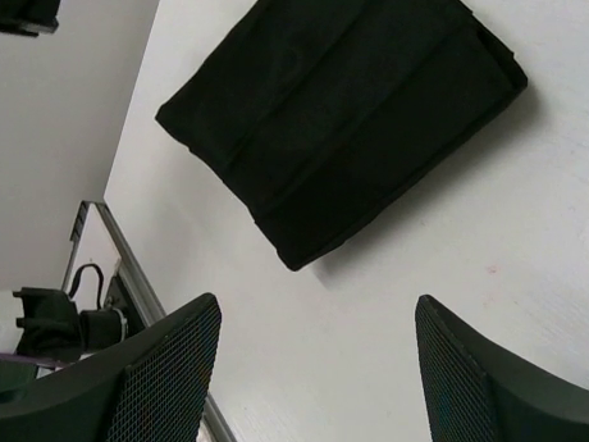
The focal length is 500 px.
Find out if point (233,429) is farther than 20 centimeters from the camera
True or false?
True
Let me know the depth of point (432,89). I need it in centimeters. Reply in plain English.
About 31.4 centimeters from the camera.
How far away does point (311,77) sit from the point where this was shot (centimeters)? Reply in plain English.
Roughly 40.3 centimeters.
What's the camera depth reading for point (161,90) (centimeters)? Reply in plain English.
It's 75.6 centimeters away.
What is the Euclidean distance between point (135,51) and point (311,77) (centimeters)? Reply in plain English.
Best guess: 57.6 centimeters.
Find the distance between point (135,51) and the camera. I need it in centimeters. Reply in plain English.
It's 87.7 centimeters away.
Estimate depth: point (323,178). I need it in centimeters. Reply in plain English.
36.8 centimeters.
